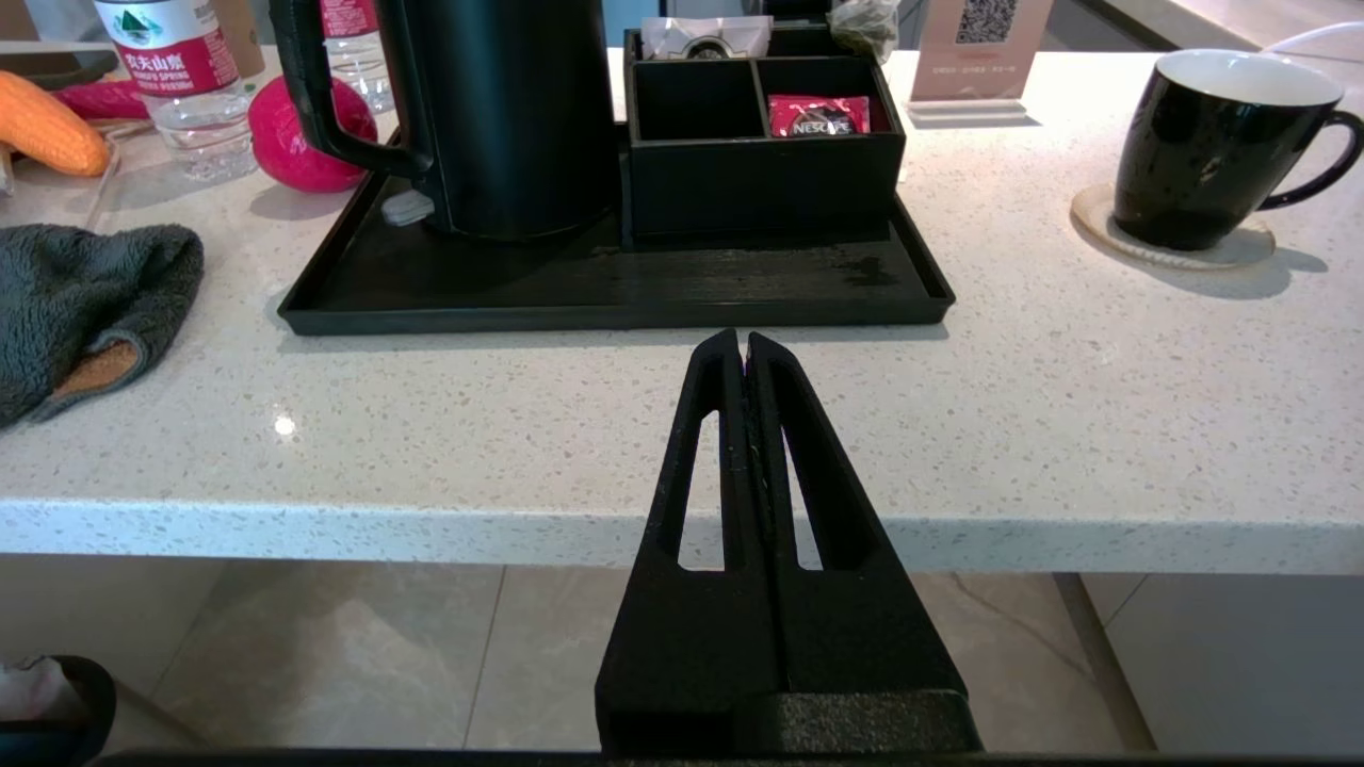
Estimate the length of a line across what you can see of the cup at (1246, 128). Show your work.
Real span ≈ 10.3 cm
Opposite edges: (1226, 236), (1260, 56)
Span in the image = √((1260 − 1226)² + (236 − 56)²) = 183 px
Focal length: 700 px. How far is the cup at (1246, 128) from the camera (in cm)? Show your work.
Depth = focal length × real span ÷ span in the image = 700 × 10.3 ÷ 183 = 39.4 cm
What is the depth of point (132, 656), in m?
1.12
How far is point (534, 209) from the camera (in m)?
0.42
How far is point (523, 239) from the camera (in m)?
0.43
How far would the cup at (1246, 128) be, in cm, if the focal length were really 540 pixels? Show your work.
Depth = focal length × real span ÷ span in the image = 540 × 10.3 ÷ 183 = 30.4 cm
